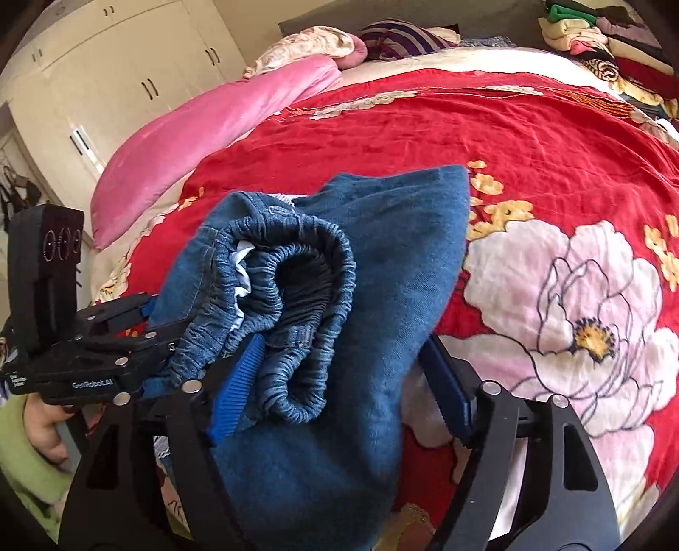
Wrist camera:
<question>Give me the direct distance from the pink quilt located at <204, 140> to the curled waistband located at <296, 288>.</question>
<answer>Just about 71.9 cm.</answer>
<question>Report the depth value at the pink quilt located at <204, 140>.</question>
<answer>I'd estimate 60.6 cm.</answer>
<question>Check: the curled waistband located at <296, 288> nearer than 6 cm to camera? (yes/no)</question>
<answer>no</answer>
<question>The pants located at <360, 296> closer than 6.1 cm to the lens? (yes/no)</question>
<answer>no</answer>
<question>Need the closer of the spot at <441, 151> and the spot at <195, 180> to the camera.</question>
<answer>the spot at <441, 151></answer>
